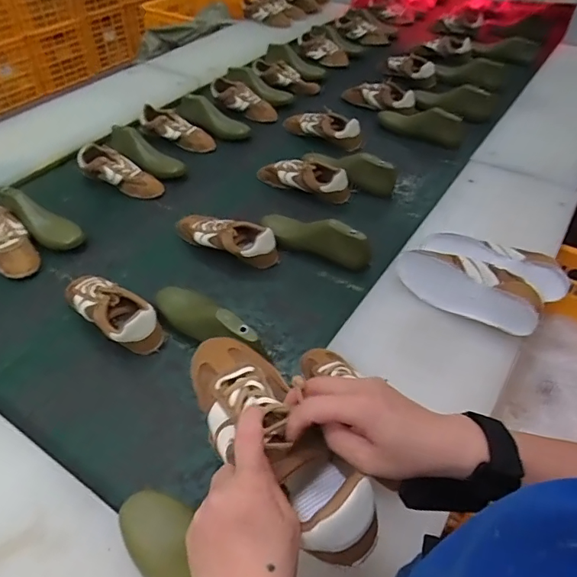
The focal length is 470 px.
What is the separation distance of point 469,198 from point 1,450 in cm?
96.3

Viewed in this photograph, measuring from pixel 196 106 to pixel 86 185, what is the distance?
14.35 inches

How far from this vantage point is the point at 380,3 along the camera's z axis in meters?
2.122

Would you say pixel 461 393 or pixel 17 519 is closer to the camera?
pixel 17 519

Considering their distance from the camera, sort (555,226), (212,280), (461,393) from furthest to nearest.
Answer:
(555,226), (212,280), (461,393)

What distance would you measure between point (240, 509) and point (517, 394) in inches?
31.53

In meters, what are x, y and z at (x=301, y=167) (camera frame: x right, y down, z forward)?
(0.030, -0.270, 1.047)

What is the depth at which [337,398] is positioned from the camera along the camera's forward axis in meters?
0.342

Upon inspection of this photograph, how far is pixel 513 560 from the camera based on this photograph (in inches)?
8.73

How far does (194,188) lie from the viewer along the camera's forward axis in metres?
1.132

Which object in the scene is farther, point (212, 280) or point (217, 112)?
point (217, 112)

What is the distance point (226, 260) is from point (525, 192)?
0.672 metres

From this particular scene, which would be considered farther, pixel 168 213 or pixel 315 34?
pixel 315 34

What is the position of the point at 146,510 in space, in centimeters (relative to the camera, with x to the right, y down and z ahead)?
(-15.6, 24.2, 51.2)

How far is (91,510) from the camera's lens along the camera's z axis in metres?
0.539

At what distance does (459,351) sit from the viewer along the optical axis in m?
0.708

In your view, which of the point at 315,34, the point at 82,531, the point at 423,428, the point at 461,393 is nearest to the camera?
the point at 423,428

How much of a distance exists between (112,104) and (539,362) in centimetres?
141.1

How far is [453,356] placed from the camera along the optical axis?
2.315ft

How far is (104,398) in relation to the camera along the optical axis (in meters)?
0.697

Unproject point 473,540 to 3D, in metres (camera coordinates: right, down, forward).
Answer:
(0.103, 0.141, 0.262)

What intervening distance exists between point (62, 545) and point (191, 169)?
0.859 m

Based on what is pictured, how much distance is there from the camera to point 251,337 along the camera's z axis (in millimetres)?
696
